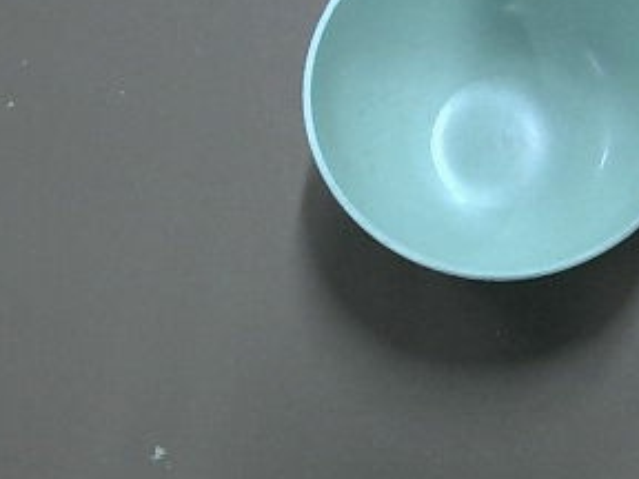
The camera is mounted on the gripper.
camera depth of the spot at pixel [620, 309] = 14.6 inches
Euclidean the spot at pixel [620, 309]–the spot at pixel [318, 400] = 4.6 inches
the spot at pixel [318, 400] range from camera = 15.1 inches
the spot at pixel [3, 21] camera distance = 17.7 inches
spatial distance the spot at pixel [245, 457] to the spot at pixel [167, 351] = 2.0 inches
